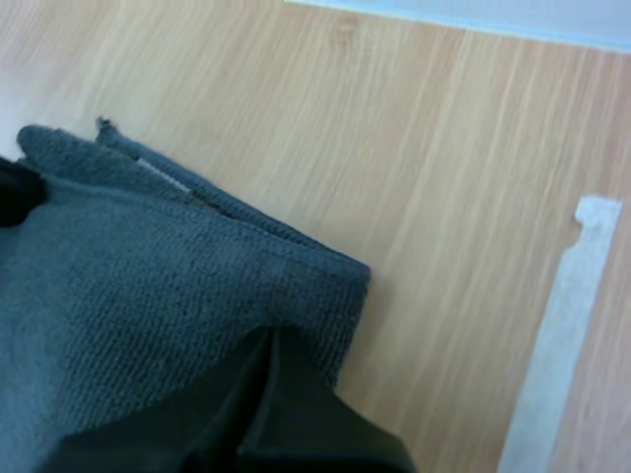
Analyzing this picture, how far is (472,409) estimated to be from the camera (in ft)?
0.37

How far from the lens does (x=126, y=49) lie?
0.618 ft

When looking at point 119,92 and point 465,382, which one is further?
point 119,92

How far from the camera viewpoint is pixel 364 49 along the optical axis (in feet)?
0.51

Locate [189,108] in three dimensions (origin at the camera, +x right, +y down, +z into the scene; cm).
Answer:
(-5.8, -5.8, 16.9)

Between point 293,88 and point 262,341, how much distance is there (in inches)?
4.17

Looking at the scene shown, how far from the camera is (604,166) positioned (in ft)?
0.40

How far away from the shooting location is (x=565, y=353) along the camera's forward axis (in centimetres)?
11.1

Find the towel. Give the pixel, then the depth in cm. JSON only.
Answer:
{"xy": [129, 286], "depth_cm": 13.3}

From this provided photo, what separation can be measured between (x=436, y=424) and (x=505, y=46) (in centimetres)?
13.5

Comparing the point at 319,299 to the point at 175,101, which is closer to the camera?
the point at 319,299

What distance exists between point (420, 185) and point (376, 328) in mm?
52

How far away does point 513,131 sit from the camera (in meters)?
0.13

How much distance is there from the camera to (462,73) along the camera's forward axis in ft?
0.47

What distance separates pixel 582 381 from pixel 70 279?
172mm

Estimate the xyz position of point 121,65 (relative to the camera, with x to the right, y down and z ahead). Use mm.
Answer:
(-98, -86, 186)

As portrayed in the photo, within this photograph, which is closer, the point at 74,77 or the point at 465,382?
the point at 465,382

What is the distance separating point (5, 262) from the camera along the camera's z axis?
15.4 centimetres
